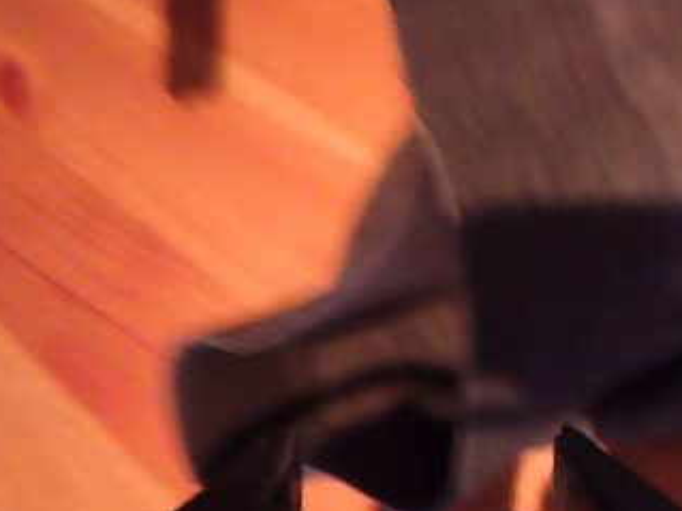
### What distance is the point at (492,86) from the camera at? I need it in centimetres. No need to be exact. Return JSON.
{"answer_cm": 21}

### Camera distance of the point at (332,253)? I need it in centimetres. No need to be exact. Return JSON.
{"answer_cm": 22}

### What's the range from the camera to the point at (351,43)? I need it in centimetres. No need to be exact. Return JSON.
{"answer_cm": 23}

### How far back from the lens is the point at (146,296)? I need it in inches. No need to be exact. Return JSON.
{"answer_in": 10}

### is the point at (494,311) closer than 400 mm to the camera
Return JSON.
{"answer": true}

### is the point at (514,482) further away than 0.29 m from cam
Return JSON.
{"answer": false}

